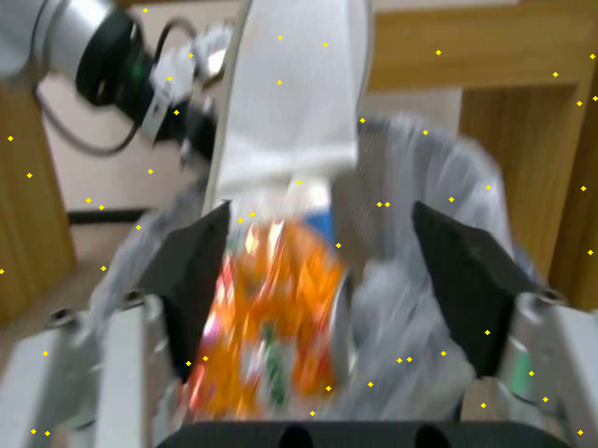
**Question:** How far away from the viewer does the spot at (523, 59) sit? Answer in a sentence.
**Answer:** In camera coordinates, the spot at (523, 59) has a depth of 18.9 in.

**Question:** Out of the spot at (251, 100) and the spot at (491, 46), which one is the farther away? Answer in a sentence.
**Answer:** Of the spot at (251, 100) and the spot at (491, 46), the camera is farther from the spot at (491, 46).

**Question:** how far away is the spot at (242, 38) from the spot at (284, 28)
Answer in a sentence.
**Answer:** From the spot at (284, 28) to the spot at (242, 38) it is 1.3 in.

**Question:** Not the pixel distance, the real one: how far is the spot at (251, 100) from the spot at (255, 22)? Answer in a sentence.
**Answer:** The Euclidean distance from the spot at (251, 100) to the spot at (255, 22) measures 1.7 in.

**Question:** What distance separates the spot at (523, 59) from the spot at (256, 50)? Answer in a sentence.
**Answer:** The Euclidean distance from the spot at (523, 59) to the spot at (256, 50) measures 18.8 in.

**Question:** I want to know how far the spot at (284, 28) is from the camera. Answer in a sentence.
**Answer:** From the viewpoint of this photo, the spot at (284, 28) is 8.9 in away.

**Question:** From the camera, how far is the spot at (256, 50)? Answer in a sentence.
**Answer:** Measured from the camera, the spot at (256, 50) is 8.9 in away.

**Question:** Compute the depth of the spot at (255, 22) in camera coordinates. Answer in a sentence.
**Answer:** Looking through the camera, the spot at (255, 22) is about 8.9 in away.

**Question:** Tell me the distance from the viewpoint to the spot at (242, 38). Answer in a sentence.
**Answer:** The spot at (242, 38) has a depth from the camera of 8.9 in.

